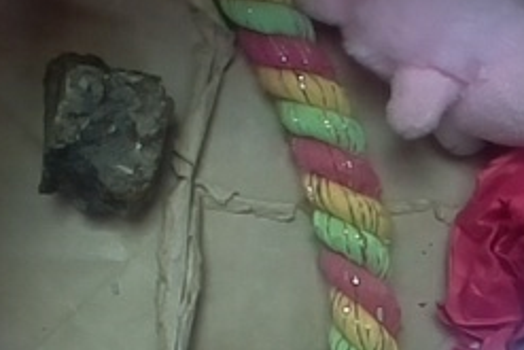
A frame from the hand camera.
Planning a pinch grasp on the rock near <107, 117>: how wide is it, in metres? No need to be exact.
Approx. 0.03 metres.
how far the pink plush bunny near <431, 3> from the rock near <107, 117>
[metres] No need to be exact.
Approx. 0.08 metres.
